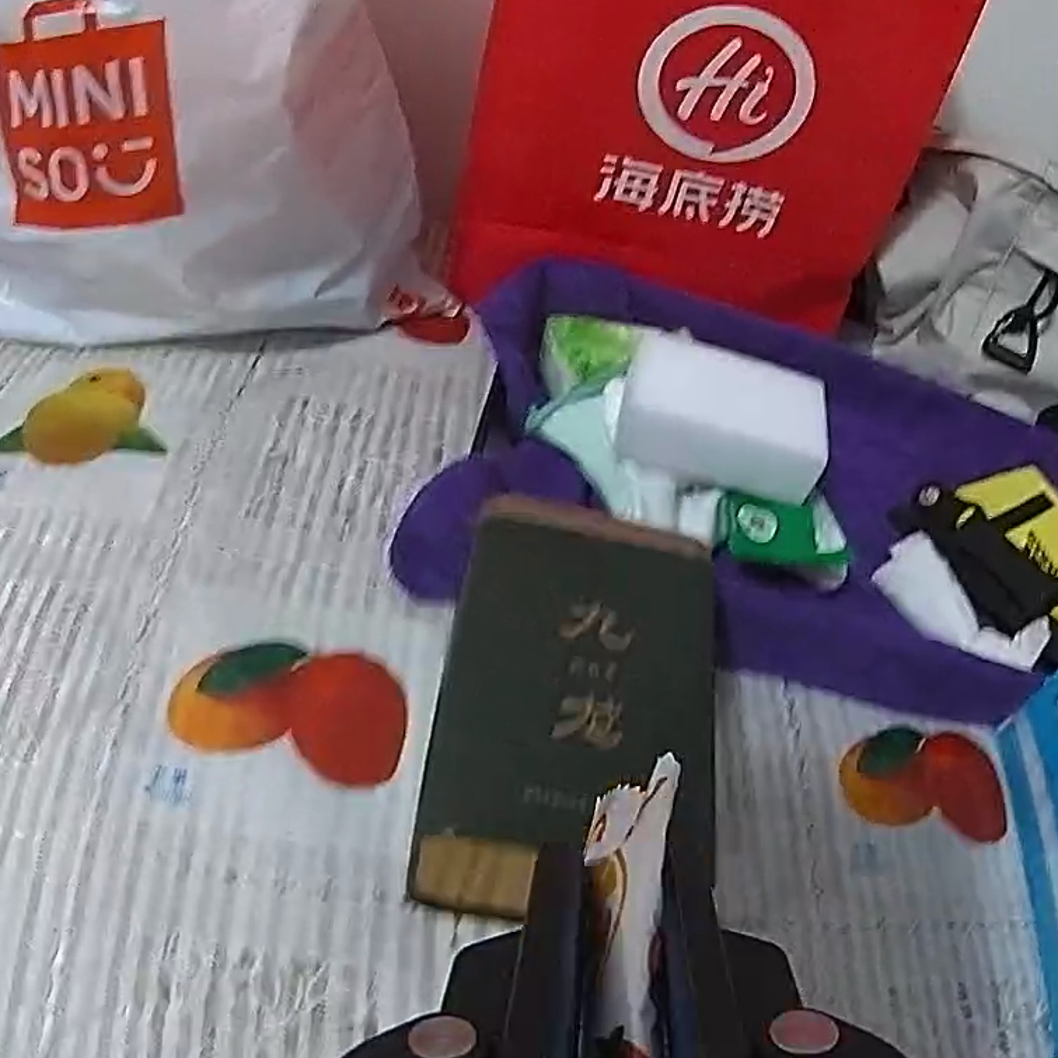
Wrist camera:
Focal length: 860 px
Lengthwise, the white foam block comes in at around 0.083m.
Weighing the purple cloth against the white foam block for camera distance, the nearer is the white foam block.
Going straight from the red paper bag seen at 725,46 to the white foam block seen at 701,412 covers 0.192m.
